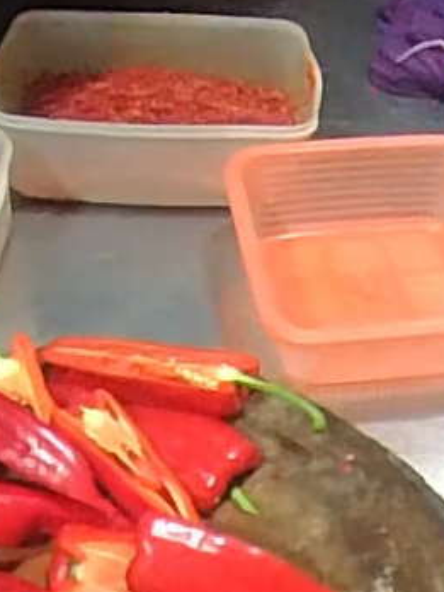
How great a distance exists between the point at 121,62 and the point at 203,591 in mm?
581

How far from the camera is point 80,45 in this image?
896 millimetres

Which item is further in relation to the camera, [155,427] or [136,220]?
[136,220]

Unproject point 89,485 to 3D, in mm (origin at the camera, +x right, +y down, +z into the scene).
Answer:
(-69, 98, 505)

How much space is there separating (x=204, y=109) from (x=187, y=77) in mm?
43

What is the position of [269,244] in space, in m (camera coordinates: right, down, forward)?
(0.038, -0.041, 0.790)

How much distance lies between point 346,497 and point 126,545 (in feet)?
0.425

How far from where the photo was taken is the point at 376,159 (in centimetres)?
77.6

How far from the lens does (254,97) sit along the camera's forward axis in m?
0.904

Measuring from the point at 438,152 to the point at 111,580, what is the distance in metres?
0.445

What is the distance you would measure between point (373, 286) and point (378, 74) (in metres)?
0.303

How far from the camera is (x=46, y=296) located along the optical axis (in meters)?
0.772

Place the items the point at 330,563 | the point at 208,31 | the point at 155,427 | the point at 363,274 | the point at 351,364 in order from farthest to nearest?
the point at 208,31 > the point at 363,274 > the point at 351,364 > the point at 155,427 > the point at 330,563

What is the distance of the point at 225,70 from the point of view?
92.9 centimetres

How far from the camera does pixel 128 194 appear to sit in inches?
32.69

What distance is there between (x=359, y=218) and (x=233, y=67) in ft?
0.732

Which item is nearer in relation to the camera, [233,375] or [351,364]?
[233,375]

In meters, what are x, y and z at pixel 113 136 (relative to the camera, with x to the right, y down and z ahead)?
(-0.086, -0.125, 0.777)

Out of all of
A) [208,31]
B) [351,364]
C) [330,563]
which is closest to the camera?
[330,563]

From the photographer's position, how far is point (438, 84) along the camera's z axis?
3.112 ft

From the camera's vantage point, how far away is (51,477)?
0.504m

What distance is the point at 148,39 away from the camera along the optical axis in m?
0.908
